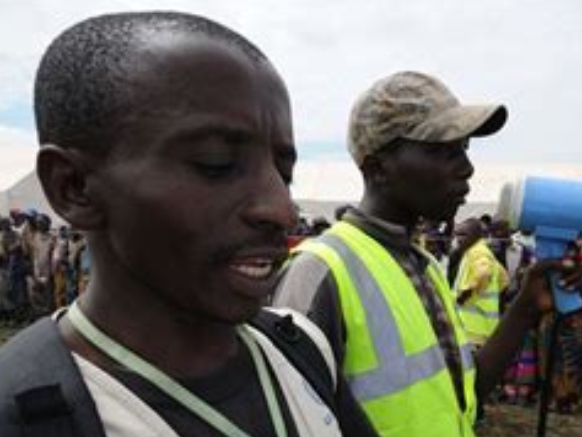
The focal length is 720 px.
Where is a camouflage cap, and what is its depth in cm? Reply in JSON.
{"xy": [416, 114], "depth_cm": 108.7}
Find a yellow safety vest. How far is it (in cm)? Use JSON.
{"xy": [401, 389], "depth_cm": 103.4}
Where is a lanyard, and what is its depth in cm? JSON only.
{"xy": [197, 401], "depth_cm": 65.9}
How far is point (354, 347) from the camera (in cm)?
102.6
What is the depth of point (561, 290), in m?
1.220
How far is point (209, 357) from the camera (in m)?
0.696
